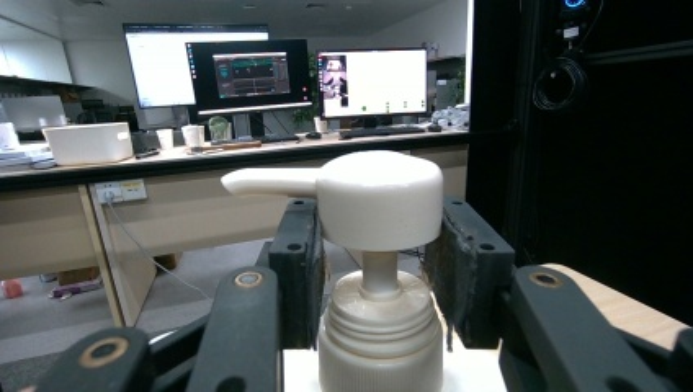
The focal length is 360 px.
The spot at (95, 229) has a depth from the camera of 141 centimetres.
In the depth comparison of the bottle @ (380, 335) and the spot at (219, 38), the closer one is the bottle @ (380, 335).
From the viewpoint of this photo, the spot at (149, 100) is 360 centimetres away.
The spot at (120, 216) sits 146 centimetres from the camera.
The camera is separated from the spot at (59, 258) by 142 centimetres.
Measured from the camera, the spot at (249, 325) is 6 centimetres away.
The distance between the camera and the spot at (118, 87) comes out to 518 centimetres.
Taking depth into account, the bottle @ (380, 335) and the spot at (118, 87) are 633 centimetres apart.
